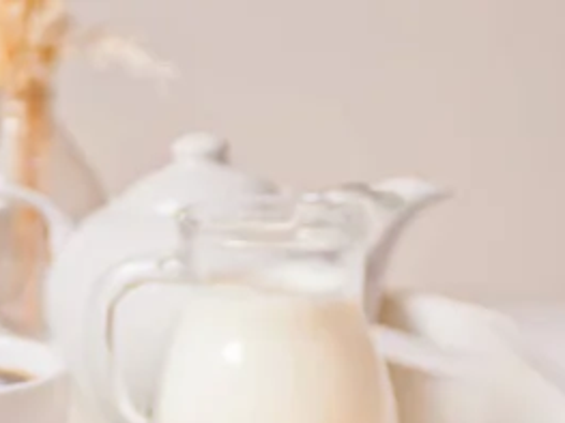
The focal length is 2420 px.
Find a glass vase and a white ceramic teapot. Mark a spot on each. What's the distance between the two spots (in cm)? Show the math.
Glass vase: at (13, 224), depth: about 107.8 cm
White ceramic teapot: at (151, 241), depth: about 97.3 cm
Difference in the image plane: about 7.1 cm
Depth difference = 107.8 - 97.3 = 10.5 cm
Total distance = sqrt(difference in the image plane^2 + depth difference^2) = sqrt(7.1^2 + 10.5^2) = 12.7 cm
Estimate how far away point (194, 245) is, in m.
0.883
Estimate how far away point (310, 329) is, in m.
0.857
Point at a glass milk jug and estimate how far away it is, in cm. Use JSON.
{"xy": [261, 351], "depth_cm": 85.3}
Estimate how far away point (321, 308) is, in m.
0.865
